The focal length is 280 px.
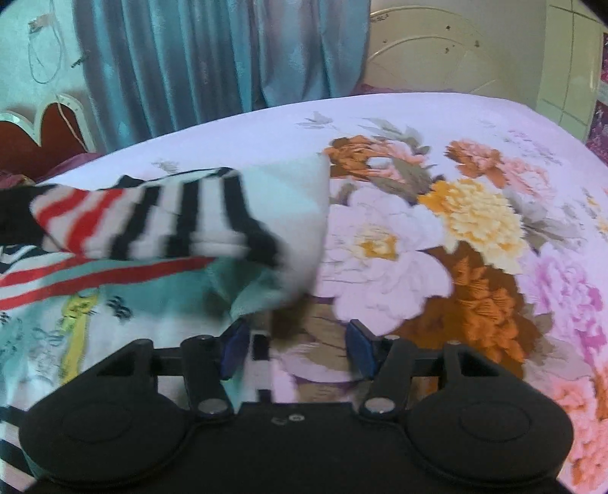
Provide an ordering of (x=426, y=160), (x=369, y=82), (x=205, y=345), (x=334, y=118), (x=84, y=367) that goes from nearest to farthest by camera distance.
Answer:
(x=205, y=345), (x=84, y=367), (x=426, y=160), (x=334, y=118), (x=369, y=82)

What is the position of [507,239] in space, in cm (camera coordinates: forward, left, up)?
(20.0, -18.6, 1.7)

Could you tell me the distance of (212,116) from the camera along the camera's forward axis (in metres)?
1.277

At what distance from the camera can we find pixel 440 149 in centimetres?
31.0

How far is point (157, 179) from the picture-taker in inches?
12.14

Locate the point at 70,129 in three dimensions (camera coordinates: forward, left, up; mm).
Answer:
(1081, 1277, 726)

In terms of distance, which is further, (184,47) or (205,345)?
(184,47)

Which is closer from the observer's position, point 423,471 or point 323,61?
point 423,471

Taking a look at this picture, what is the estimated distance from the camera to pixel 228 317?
6.55 inches

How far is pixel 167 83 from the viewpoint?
109.5 centimetres

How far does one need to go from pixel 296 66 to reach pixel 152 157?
3.417 feet

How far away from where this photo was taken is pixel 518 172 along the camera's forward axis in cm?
26.8

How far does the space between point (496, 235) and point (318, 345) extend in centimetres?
18.4

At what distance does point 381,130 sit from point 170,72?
4.105 feet

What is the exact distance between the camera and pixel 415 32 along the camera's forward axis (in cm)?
112.2

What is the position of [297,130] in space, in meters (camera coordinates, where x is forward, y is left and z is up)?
(0.371, 0.000, 0.179)

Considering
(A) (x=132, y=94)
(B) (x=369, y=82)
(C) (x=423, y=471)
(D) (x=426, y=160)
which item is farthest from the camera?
(B) (x=369, y=82)

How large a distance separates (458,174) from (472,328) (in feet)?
0.632

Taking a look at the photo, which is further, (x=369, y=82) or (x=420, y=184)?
(x=369, y=82)

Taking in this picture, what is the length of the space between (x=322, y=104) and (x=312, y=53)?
3.040 ft

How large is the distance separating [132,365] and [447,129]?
0.453 metres

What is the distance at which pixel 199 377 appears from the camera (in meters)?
0.068

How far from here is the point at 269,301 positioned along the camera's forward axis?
0.521 feet
